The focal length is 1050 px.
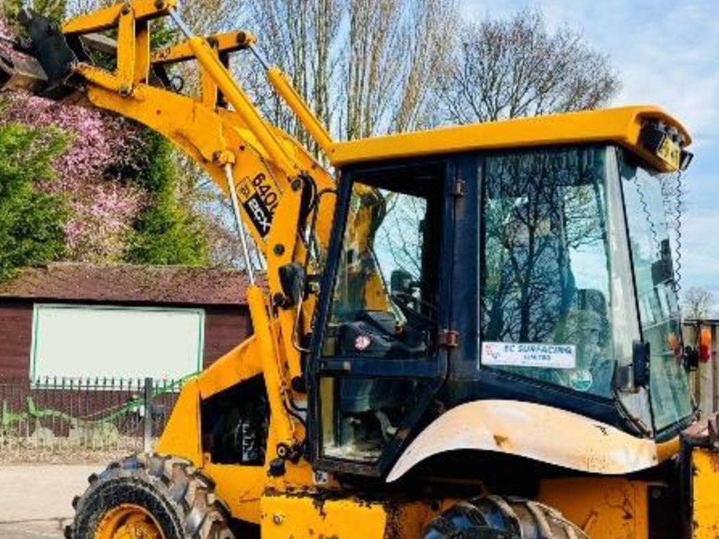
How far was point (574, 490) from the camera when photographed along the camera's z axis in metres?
4.86

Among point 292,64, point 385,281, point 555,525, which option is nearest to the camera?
point 555,525

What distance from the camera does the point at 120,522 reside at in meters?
5.63

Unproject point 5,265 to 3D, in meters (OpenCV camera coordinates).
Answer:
(-5.80, -0.06, 16.93)

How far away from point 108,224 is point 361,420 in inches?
657

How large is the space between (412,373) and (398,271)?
58cm

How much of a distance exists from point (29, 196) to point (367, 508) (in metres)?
13.6

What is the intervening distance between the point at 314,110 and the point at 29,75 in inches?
838

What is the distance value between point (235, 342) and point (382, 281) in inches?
490

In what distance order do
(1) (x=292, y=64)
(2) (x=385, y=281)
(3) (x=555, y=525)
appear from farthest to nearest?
(1) (x=292, y=64), (2) (x=385, y=281), (3) (x=555, y=525)

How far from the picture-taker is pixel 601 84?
3314 centimetres

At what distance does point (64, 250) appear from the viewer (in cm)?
1848

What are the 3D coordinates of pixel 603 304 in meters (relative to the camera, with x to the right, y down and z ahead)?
(1.07, 0.15, 4.64)

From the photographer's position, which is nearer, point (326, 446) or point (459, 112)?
point (326, 446)

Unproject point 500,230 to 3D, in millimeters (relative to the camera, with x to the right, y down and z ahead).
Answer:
(642, -180, 4827)

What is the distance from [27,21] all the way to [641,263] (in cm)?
395

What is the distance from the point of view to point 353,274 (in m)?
5.21

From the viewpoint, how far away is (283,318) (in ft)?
18.2

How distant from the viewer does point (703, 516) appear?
14.4 feet

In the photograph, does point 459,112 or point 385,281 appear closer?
point 385,281

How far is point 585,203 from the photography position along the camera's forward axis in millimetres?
4697

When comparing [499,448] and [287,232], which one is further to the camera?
[287,232]

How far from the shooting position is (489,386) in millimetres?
4690
